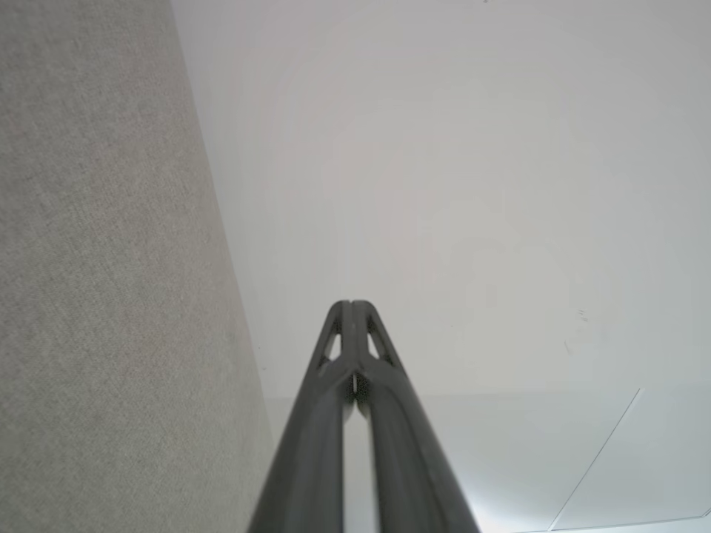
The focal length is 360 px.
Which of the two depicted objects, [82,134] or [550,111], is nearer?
[82,134]

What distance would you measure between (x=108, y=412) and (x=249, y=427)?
0.898 ft

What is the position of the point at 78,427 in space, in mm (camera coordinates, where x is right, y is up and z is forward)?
(-137, -80, 176)

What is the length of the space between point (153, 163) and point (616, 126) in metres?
0.502

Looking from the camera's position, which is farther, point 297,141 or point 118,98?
point 297,141

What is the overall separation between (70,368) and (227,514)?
275 millimetres

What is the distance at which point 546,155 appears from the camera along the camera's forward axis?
45.1cm

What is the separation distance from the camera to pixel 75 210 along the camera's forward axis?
172 mm

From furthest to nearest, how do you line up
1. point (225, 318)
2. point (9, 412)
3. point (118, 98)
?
point (225, 318) → point (118, 98) → point (9, 412)

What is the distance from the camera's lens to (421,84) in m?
0.413

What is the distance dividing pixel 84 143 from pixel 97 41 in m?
0.061

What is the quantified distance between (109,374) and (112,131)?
0.135m

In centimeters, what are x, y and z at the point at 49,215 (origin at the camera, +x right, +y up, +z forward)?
(-13.8, 2.3, 15.8)

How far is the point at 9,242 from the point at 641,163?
1.987 feet

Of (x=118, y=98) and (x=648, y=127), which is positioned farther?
(x=648, y=127)

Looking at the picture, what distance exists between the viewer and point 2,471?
139 millimetres

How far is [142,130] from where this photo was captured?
22.7 centimetres

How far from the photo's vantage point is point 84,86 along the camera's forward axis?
0.178 metres

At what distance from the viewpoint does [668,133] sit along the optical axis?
428mm

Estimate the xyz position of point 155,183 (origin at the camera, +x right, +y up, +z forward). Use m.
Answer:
(-0.134, 0.056, 0.241)

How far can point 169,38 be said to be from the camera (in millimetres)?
264

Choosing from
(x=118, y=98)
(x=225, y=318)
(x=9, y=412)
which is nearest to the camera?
(x=9, y=412)

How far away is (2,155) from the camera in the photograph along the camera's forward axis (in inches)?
5.36
